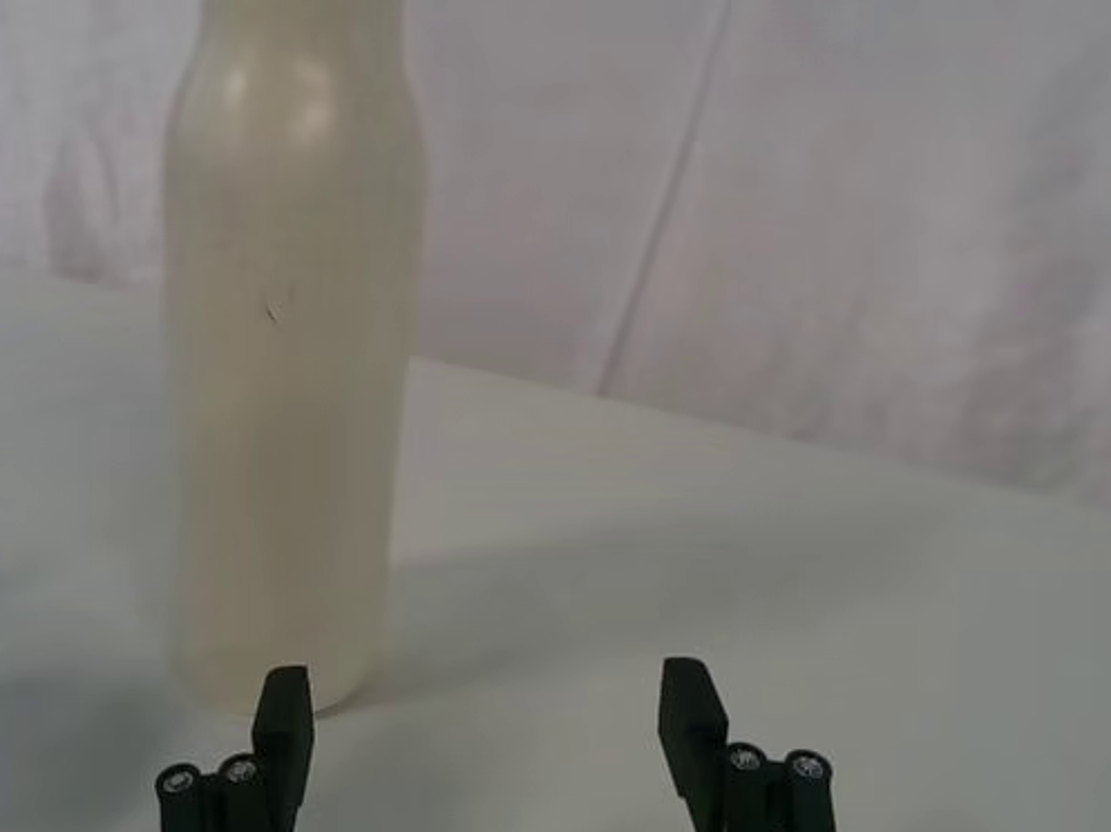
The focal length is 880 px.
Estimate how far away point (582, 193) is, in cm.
52.7
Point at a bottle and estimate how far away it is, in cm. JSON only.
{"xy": [293, 188], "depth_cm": 19.7}
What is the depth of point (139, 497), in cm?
37.0
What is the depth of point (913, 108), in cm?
46.1
